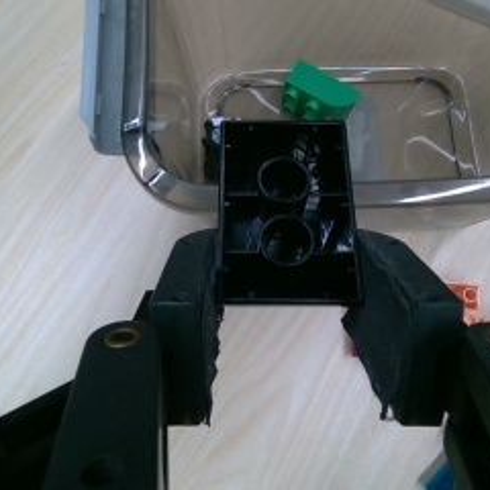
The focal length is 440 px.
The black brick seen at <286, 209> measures 3.2 cm across.
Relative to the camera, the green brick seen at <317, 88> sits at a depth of 28.9 cm.
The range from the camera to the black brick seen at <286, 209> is 10.2 cm.
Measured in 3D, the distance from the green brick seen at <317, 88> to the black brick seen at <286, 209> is 21.2 cm.
